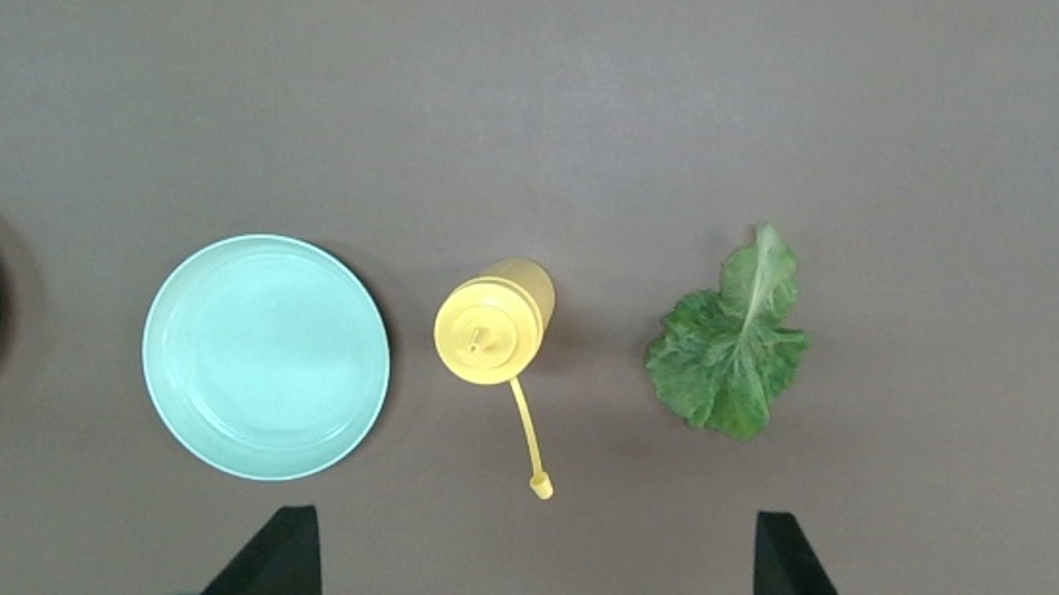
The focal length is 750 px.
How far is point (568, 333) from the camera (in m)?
0.605
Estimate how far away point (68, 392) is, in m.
0.618
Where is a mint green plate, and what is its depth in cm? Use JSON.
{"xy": [269, 354], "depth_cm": 60.2}
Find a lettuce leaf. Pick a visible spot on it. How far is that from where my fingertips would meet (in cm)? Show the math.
Where the fingertips would meet: at (544, 530), depth ≈ 16.4 cm
Lettuce leaf: at (733, 344), depth ≈ 58.1 cm
Forward = object depth - fingertip depth = 58.1 - 16.4 = 41.7 cm
Right of the fingertips ≈ 12.0 cm
Down from the fingertips ≈ 0.6 cm
Distance = √(forward² + right² + down²) = √(41.7² + 12.0² + 0.6²) = 43.4 cm
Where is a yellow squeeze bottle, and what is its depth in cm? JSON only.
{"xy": [495, 325], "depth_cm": 42.9}
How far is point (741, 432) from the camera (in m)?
0.590
